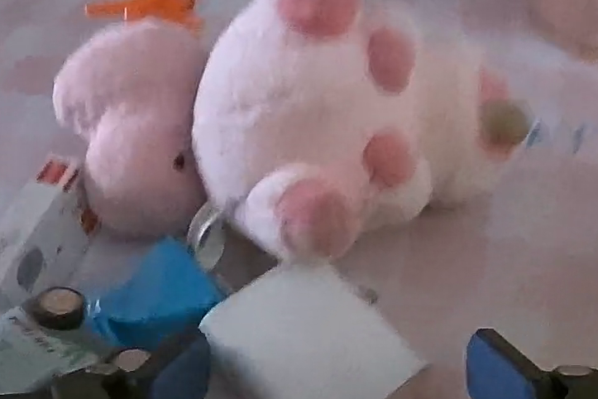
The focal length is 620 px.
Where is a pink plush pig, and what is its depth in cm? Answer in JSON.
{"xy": [322, 107], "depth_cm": 16.5}
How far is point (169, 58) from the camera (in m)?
0.200
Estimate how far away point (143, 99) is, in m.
0.196
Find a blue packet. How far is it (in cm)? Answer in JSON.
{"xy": [159, 290], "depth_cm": 17.7}
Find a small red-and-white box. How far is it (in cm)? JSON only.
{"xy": [34, 241], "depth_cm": 18.2}
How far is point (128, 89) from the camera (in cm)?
19.7
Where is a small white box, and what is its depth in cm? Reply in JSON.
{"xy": [307, 355], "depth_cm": 15.7}
